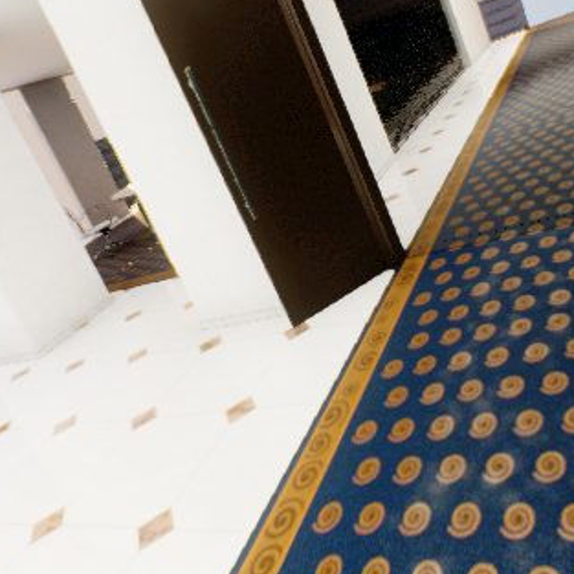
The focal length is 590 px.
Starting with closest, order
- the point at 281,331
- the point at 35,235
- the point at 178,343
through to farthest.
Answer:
the point at 281,331 < the point at 178,343 < the point at 35,235

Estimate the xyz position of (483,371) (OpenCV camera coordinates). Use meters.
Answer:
(0.91, 0.37, 2.73)

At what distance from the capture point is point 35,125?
10.7m

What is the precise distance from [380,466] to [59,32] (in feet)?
11.2

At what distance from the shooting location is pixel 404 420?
269cm

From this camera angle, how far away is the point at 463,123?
23.6 ft

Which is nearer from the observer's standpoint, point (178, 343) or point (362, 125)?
point (178, 343)

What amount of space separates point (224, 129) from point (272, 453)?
1872mm

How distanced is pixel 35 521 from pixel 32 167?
376 centimetres

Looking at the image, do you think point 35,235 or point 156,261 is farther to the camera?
point 156,261

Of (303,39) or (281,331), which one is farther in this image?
(281,331)

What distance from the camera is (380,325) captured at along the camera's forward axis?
3.52 metres

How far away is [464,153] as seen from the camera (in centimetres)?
594

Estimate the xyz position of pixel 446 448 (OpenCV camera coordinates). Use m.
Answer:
(0.64, 0.62, 2.43)

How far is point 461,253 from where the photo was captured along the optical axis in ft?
12.7

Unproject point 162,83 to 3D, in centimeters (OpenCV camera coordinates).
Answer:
(-81, -134, 374)

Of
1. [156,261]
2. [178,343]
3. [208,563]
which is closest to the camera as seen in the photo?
[208,563]

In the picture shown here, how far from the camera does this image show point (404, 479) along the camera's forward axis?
7.85 ft

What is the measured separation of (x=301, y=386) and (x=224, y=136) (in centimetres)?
154

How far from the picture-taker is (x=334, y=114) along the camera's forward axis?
12.3ft

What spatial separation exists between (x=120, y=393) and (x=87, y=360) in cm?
105

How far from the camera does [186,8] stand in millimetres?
3317

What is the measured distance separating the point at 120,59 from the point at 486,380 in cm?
299
